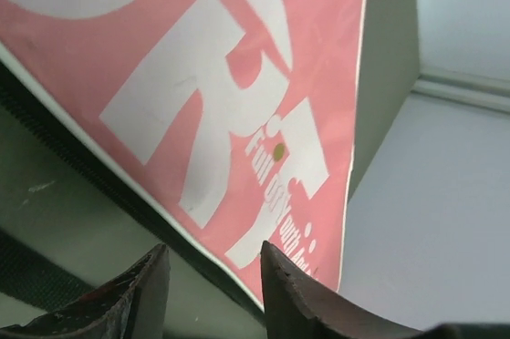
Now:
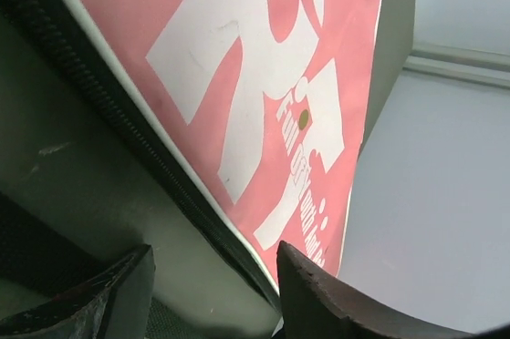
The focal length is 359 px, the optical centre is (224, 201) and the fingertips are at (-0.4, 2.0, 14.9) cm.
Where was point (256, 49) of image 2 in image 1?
[218, 97]
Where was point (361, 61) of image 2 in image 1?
[341, 97]
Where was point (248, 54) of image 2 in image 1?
[209, 102]
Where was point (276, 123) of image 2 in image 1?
[245, 157]
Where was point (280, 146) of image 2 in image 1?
[250, 177]
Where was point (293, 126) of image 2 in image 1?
[266, 158]
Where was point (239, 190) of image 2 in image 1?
[205, 217]
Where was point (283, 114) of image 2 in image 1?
[253, 149]
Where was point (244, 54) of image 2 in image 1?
[205, 102]
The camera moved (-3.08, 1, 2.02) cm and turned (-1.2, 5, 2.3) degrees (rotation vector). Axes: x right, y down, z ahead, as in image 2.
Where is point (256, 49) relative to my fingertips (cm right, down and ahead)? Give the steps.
Same point in image 1: (218, 97)
Lens distortion: small
With the camera's turn undone = (218, 97) rotated by (1.2, -5, -2.3) degrees = (182, 89)
Parallax in x = 182 − 256 = -74 px
Pixels from centre = 182 − 224 = -42 px
Depth = (focal length × move right − pixels from centre × move ahead) ÷ parallax = (359 × (-3.08) − (-42) × 2.02) ÷ (-74) = (-1105.72 − (-84.84)) ÷ (-74) = -1020.88 ÷ (-74) = 13.8 cm
Right of the camera = (x − centre x) × depth ÷ focal length = (256 − 224) × 13.8 ÷ 359 = 1.2 cm
Down from the camera = (y − centre y) × depth ÷ focal length = (49 − 201) × 13.8 ÷ 359 = -5.8 cm
Offset = (right, down, depth) − fingertips = (1.2, -5.8, 13.8) − (-0.4, 2.0, 14.9) = (1.6, -7.8, -1.1) cm
Would the fingertips close on that exact spot? no
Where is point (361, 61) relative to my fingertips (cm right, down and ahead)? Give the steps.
Same point in image 1: (341, 97)
Lens distortion: small
With the camera's turn undone = (341, 97) rotated by (1.2, -5, -2.3) degrees = (304, 87)
Parallax in x = 304 − 361 = -57 px
Pixels from centre = 304 − 224 = 80 px
Depth = (focal length × move right − pixels from centre × move ahead) ÷ parallax = (359 × (-3.08) − 80 × 2.02) ÷ (-57) = (-1105.72 − 161.6) ÷ (-57) = -1267.32 ÷ (-57) = 22.2 cm
Right of the camera = (x − centre x) × depth ÷ focal length = (361 − 224) × 22.2 ÷ 359 = 8.5 cm
Down from the camera = (y − centre y) × depth ÷ focal length = (61 − 201) × 22.2 ÷ 359 = -8.7 cm
Offset = (right, down, depth) − fingertips = (8.5, -8.7, 22.2) − (-0.4, 2.0, 14.9) = (8.9, -10.7, 7.3) cm
Would the fingertips close on that exact spot? no
